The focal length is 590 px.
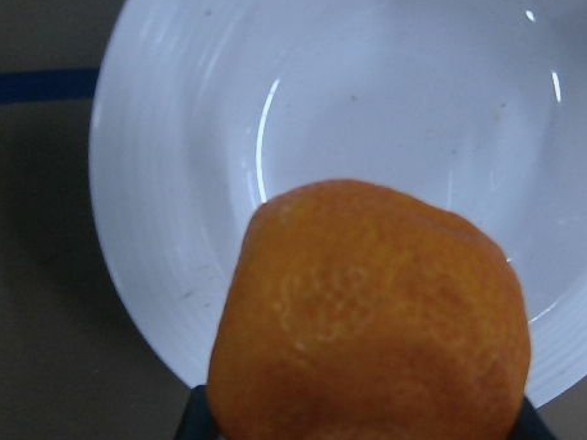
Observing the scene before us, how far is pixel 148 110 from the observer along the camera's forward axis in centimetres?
17.4

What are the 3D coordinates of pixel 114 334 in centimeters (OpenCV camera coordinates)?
(-6.8, 4.4, 23.0)

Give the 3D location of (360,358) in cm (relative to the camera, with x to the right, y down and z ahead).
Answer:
(1.3, 2.7, 11.8)

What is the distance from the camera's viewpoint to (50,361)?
229 millimetres

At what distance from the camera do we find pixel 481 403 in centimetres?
12.1

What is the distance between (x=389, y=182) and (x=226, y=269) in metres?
0.07

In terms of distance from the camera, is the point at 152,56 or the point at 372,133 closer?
the point at 152,56

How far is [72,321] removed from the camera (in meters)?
0.23

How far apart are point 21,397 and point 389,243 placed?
17.5 centimetres

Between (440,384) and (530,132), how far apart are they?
141mm

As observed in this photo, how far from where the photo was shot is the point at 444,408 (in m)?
0.12

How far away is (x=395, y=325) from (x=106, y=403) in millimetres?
162

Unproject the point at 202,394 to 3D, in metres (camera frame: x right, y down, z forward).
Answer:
(-0.022, 0.042, 0.146)

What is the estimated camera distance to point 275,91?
0.645 ft

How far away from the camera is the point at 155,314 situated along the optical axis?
0.633 ft

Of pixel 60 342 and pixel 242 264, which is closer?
pixel 242 264

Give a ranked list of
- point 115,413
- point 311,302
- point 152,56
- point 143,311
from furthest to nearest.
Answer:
point 115,413, point 143,311, point 152,56, point 311,302

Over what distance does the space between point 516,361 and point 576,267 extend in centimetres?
12.3

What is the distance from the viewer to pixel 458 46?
0.21 meters

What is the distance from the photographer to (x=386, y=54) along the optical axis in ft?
0.68

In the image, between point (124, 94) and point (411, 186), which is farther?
point (411, 186)

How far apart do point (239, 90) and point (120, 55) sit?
0.127 ft

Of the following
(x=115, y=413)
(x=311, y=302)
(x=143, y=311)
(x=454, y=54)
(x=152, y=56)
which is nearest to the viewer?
(x=311, y=302)
